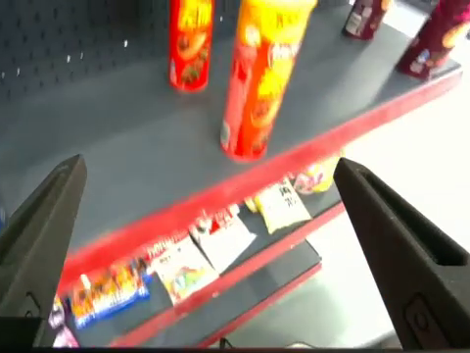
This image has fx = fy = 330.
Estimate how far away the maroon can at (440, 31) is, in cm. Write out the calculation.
Real span ≈ 5.8 cm
Opposite edges: (426, 21), (455, 43)
Span in pixels = √((455 − 426)² + (43 − 21)²) = 36 px
Depth = focal length × real span / span in pixels = 330 × 5.8 / 36 = 53.2 cm
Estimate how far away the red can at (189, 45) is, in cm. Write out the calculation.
Real span ≈ 6.0 cm
Opposite edges: (169, 44), (209, 46)
Span in pixels = √((209 − 169)² + (46 − 44)²) = 40 px
Depth = focal length × real span / span in pixels = 330 × 6.0 / 40 = 49.5 cm
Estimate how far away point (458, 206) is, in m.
1.651
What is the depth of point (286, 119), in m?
0.483
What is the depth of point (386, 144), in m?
1.887
